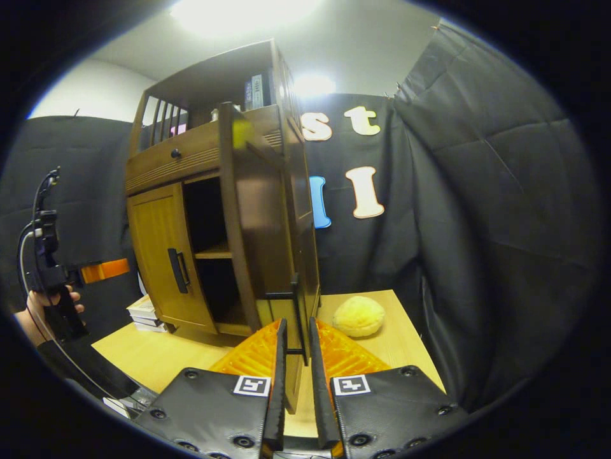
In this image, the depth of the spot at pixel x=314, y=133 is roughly 108.4 centimeters.
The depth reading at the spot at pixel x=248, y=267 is 15.4 centimeters.
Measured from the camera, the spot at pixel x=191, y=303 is 51.5 centimeters away.
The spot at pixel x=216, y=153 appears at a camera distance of 42.4 centimeters.
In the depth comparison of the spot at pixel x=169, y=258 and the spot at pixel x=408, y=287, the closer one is the spot at pixel x=169, y=258.
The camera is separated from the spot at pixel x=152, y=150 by 45.6 centimeters.
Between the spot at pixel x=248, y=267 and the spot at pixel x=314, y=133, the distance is 115.4 centimeters.
